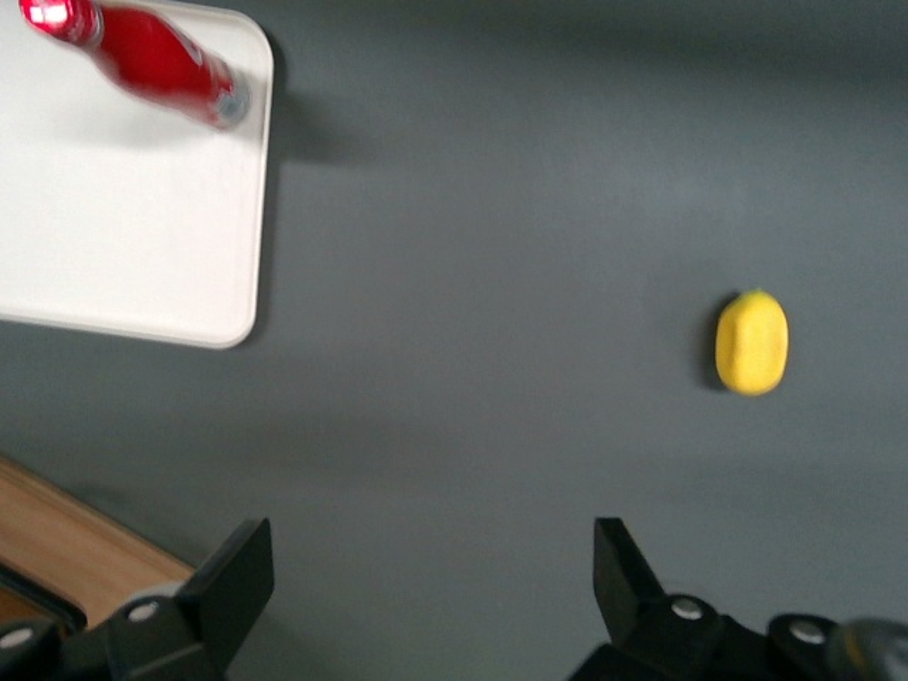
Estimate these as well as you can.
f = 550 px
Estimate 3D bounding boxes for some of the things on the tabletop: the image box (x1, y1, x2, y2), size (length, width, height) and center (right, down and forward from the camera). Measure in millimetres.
- yellow lemon: [715, 289, 789, 396]; [83, 46, 48]; [243, 0, 453] mm

